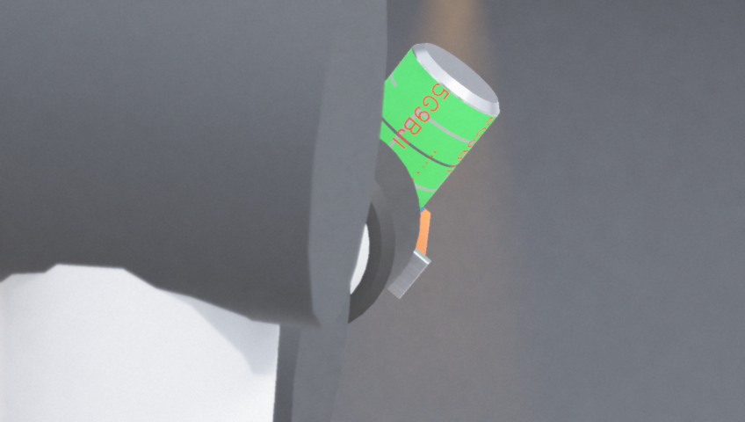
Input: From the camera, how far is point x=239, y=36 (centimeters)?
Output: 32.2
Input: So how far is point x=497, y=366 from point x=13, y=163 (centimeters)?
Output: 192.2
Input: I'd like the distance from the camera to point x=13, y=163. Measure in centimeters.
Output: 32.9
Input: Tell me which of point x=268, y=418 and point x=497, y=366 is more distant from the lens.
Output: point x=497, y=366
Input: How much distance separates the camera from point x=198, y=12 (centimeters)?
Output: 32.6
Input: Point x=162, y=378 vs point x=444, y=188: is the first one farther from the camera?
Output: No
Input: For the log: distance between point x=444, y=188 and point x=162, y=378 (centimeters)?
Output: 226.2
